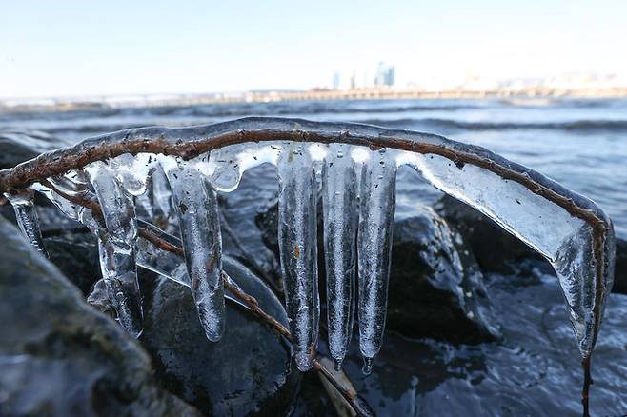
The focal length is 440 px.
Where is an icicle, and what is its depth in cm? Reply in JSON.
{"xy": [298, 248], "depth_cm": 30.8}
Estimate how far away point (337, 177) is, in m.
0.284
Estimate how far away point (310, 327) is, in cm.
33.9
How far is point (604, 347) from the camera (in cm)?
54.5
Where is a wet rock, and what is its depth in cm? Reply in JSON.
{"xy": [421, 279], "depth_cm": 55.6}
